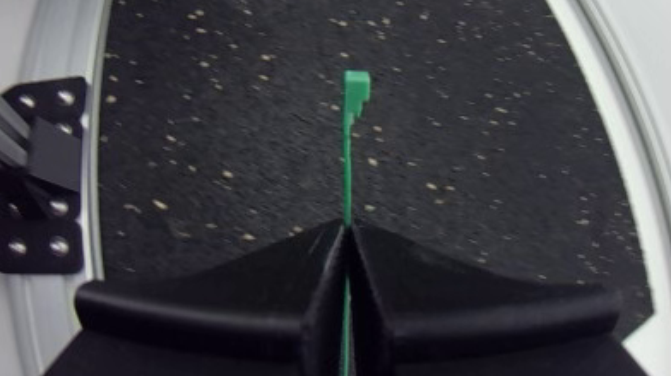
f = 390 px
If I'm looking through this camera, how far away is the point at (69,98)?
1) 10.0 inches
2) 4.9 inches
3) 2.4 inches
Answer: 1
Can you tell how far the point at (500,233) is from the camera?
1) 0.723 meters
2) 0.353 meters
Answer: 2
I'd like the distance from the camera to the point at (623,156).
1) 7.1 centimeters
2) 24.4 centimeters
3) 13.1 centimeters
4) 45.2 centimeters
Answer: 4
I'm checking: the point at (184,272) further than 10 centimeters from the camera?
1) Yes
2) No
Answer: 1
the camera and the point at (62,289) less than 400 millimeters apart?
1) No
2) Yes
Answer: 2
